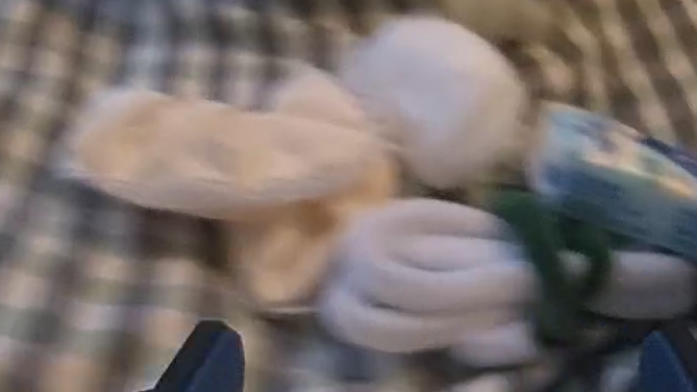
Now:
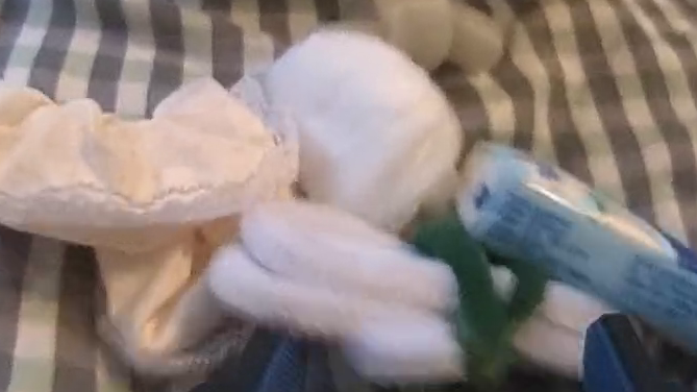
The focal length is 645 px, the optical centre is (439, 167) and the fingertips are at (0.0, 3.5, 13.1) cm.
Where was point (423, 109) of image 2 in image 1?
[491, 76]
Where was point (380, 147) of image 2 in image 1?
[457, 108]
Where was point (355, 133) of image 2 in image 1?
[434, 99]
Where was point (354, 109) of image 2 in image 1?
[432, 80]
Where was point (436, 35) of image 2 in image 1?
[494, 17]
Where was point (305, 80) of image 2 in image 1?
[387, 61]
